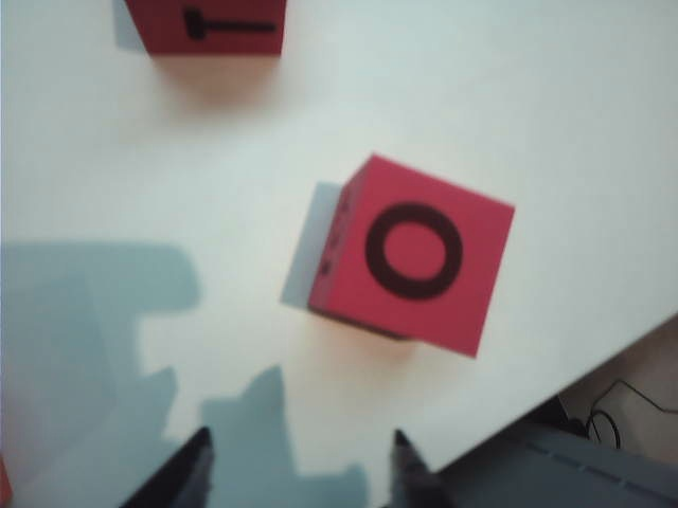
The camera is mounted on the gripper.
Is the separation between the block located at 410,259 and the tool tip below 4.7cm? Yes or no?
no

